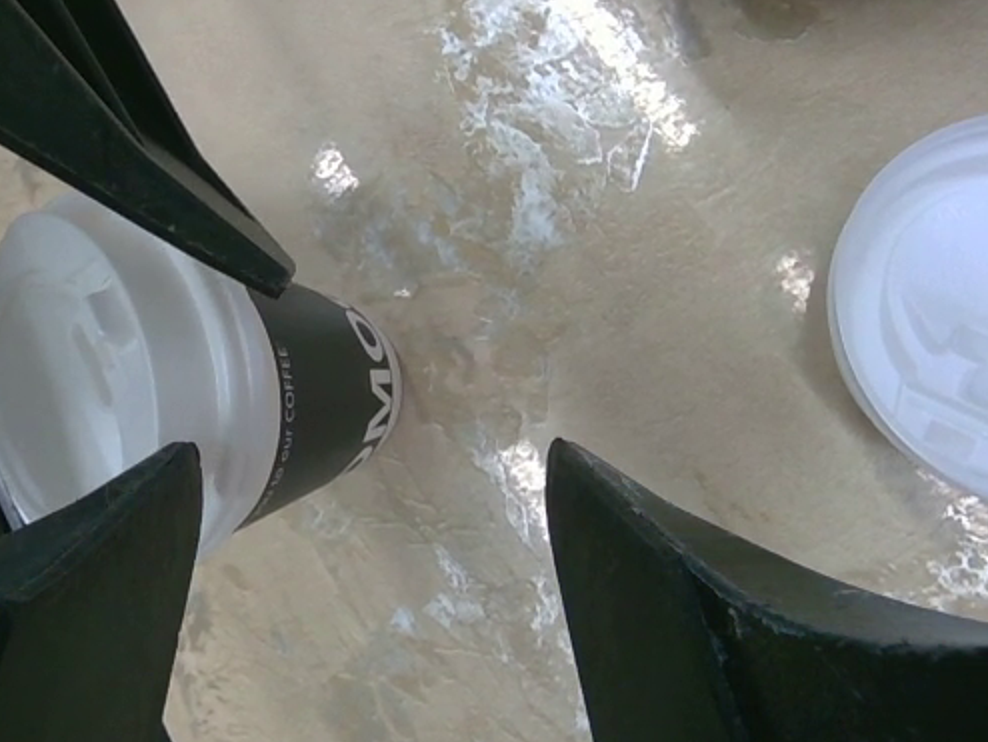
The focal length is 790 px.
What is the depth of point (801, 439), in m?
0.224
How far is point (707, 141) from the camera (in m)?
0.235
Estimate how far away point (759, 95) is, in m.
0.229
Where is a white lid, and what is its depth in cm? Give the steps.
Pixel: (915, 281)
Edge pixels: (915, 145), (915, 457)
Apparent span = 457 − 145 = 312 px
True span ≈ 7.4 cm
Depth = focal length × true span / apparent span = 790 × 7.4 / 312 = 18.7 cm
